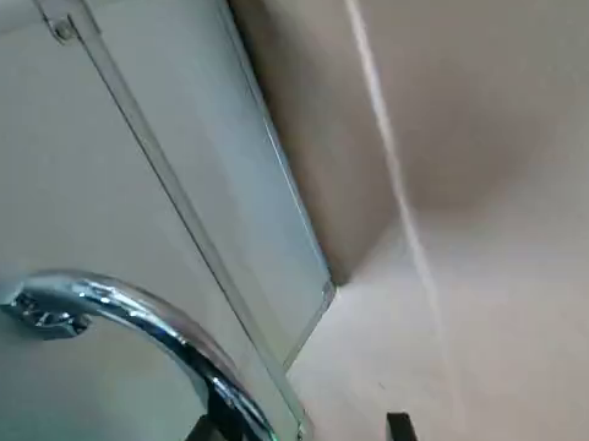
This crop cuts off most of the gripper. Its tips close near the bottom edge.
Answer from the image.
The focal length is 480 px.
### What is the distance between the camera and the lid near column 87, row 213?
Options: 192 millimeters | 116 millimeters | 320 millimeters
192 millimeters

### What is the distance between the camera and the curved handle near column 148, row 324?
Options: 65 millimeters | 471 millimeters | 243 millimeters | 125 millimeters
125 millimeters

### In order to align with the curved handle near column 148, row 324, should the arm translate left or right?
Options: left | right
left

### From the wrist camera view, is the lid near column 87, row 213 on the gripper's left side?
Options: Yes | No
Yes

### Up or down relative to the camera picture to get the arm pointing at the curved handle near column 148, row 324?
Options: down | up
up

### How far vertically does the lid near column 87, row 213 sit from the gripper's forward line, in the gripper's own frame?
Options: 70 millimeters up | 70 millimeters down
70 millimeters up

